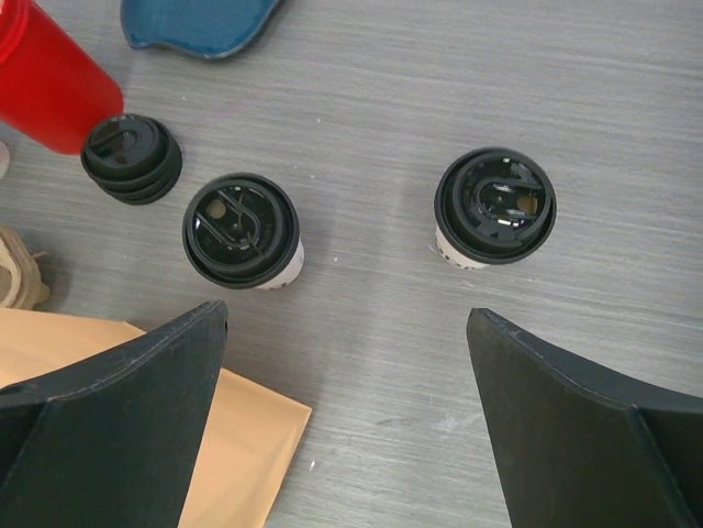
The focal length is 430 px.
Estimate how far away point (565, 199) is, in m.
0.428
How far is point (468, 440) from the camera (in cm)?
39.1
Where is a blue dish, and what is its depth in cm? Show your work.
Position in the image: (201, 28)
Endpoints: (123, 29), (261, 29)
Size in pixels = 261 - 123 = 138 px
Actual size ~ 15.2 cm
Depth = focal length * actual size / size in pixels = 430 * 15.2 / 138 = 47.4 cm
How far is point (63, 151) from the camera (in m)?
0.463
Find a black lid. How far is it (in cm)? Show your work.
Position in the image: (494, 198)
Endpoints: (453, 163), (537, 246)
Size in pixels = sqrt((537 - 453)**2 + (246 - 163)**2) = 118 px
Actual size ~ 8.7 cm
Depth = focal length * actual size / size in pixels = 430 * 8.7 / 118 = 31.7 cm
